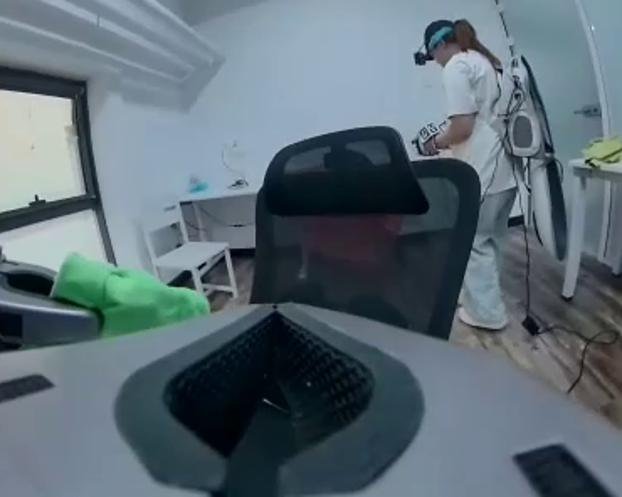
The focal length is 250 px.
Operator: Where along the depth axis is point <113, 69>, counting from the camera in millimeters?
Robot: about 1173 millimetres
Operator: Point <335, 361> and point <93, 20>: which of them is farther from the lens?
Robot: point <93, 20>
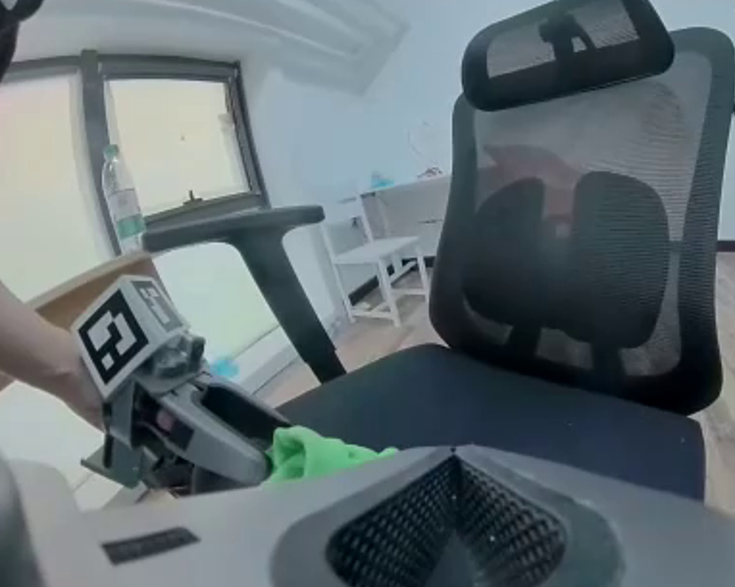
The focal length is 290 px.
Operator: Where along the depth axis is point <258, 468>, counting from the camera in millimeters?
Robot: about 200 millimetres
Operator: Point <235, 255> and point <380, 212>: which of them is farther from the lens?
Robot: point <380, 212>
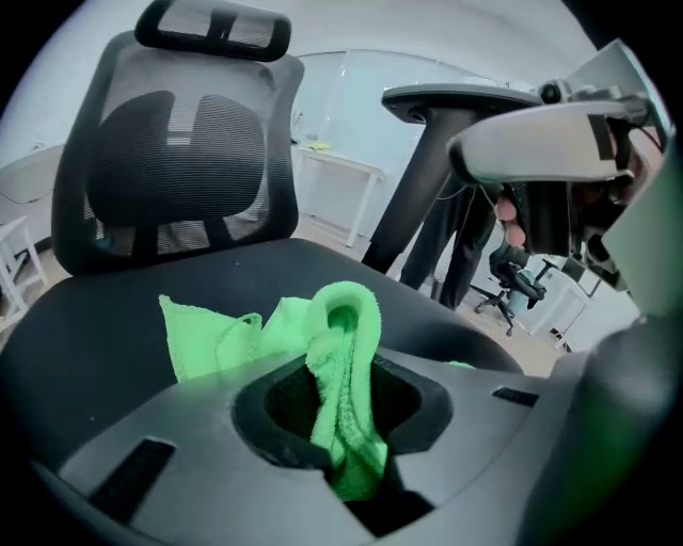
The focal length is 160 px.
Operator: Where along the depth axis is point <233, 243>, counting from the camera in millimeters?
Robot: about 322 millimetres
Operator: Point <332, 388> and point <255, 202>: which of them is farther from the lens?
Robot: point <255, 202>
